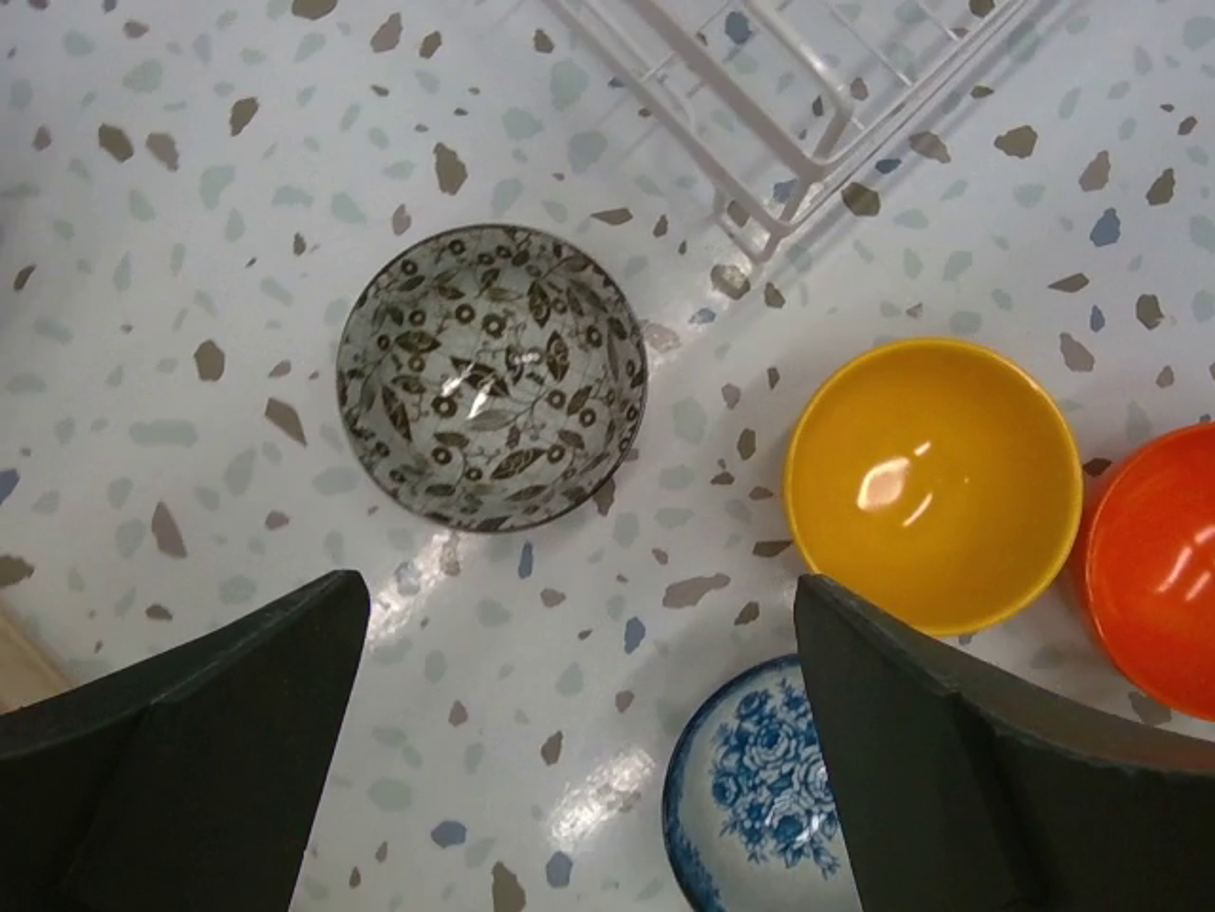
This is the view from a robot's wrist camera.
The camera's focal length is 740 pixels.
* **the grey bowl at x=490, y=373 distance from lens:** 33 centimeters
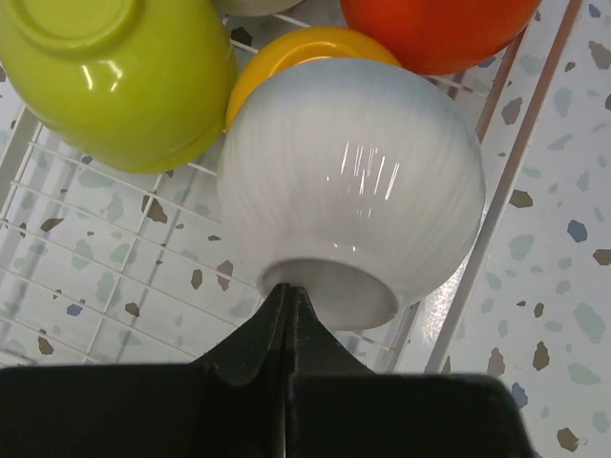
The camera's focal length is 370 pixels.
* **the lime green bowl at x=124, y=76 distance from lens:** 16 centimeters
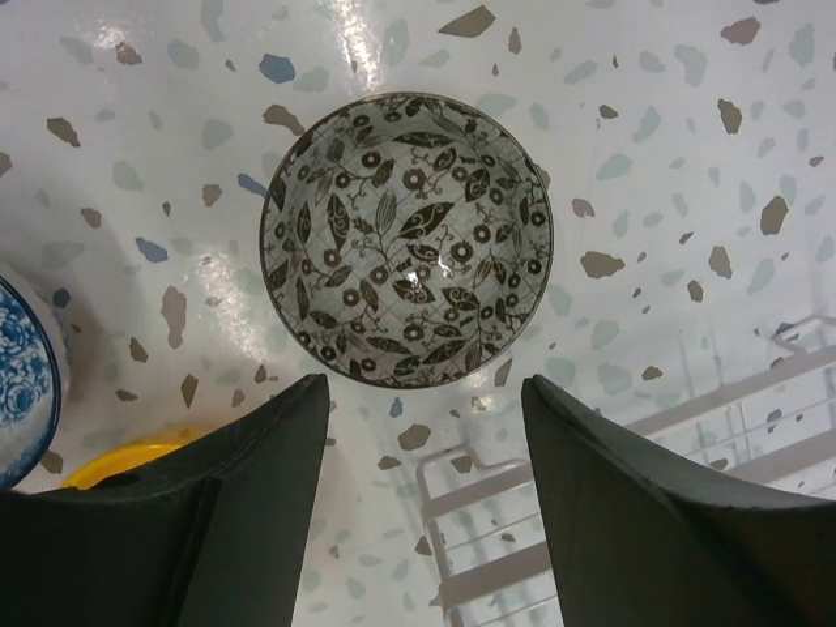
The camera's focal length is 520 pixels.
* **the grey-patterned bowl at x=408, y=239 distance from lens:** 25 centimeters
